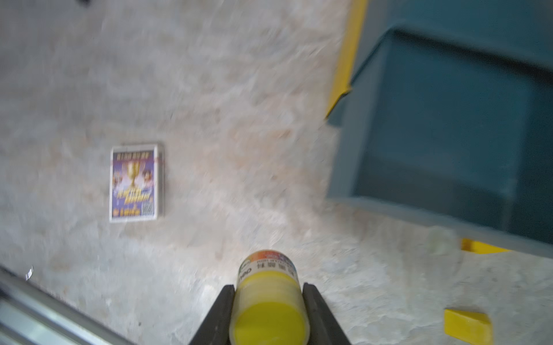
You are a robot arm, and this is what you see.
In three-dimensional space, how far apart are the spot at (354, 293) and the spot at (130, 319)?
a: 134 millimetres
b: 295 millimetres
b
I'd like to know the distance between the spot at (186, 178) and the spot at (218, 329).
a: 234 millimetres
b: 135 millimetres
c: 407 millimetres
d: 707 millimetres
a
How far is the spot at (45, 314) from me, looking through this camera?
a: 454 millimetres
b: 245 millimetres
b
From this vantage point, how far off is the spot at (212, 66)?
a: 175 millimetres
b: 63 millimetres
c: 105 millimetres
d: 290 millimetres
d
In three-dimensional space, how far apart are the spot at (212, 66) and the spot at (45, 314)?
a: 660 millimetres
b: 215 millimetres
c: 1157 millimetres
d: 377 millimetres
d
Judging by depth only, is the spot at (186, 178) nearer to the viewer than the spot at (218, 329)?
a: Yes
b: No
b
